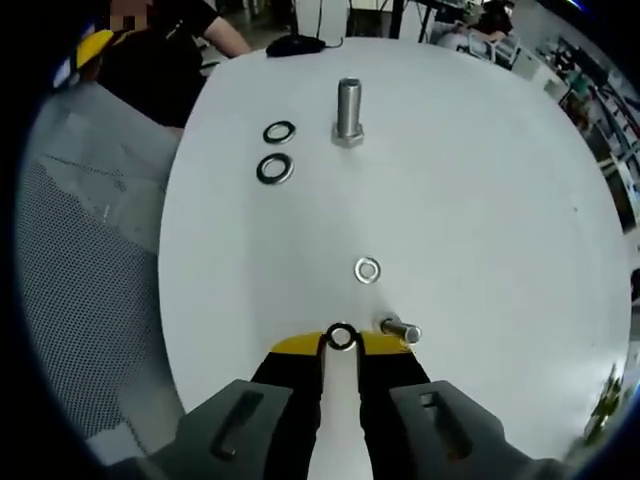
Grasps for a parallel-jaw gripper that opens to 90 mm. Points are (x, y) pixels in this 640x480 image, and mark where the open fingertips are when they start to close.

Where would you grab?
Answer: [[316, 112], [380, 109]]

